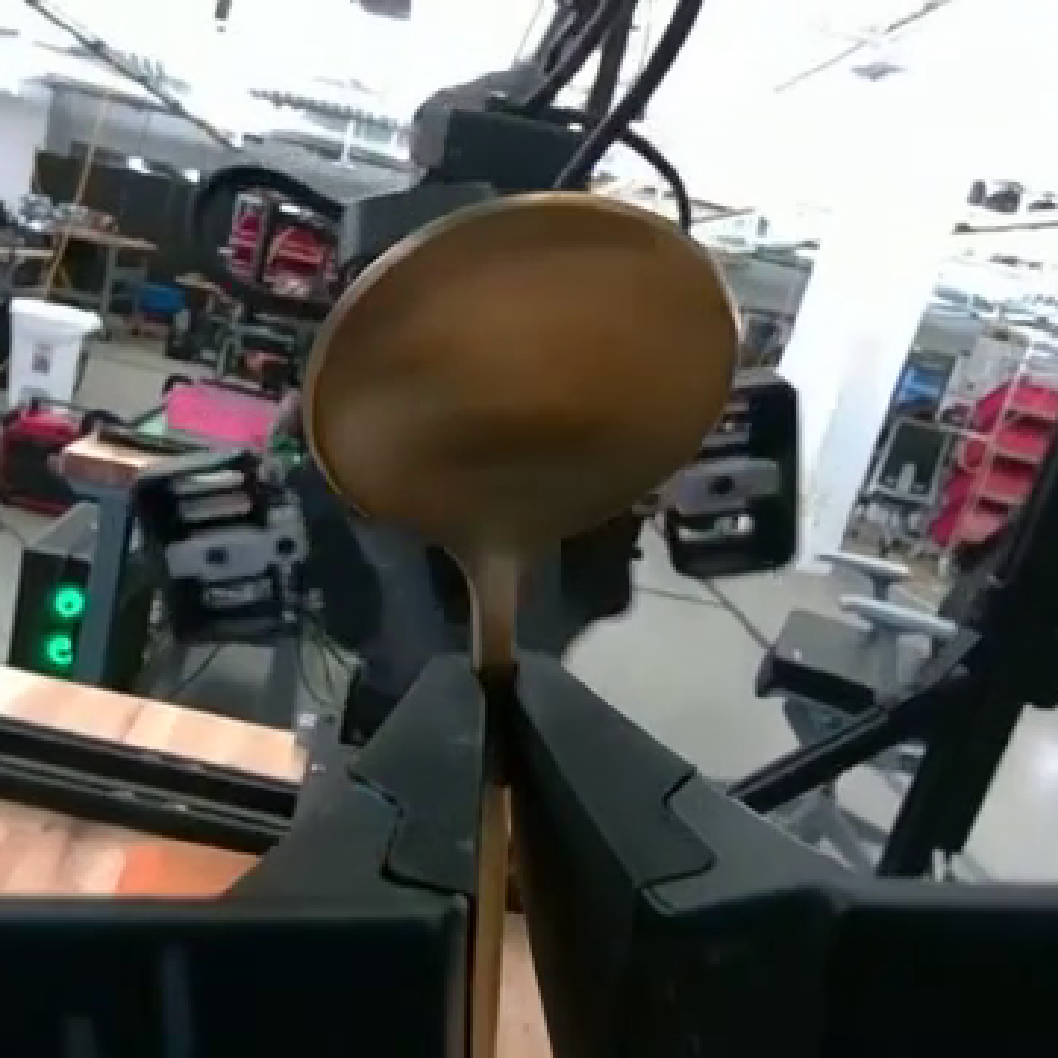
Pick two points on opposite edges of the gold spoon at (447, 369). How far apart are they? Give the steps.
Real size ≈ 3.5 cm
Endpoints: (347, 294), (630, 506)
Size in the image = sqrt((630 - 347)^2 + (506 - 294)^2) = 354 px
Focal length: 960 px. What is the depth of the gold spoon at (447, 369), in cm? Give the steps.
Distance = focal length * real size / size in the image = 960 * 3.5 / 354 = 9.5 cm
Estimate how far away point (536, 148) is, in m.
0.30
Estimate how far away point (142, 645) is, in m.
2.28
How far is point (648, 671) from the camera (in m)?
3.60
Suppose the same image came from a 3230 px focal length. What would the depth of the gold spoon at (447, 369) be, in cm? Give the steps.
Distance = focal length * real size / size in the image = 3230 * 3.5 / 354 = 31.9 cm
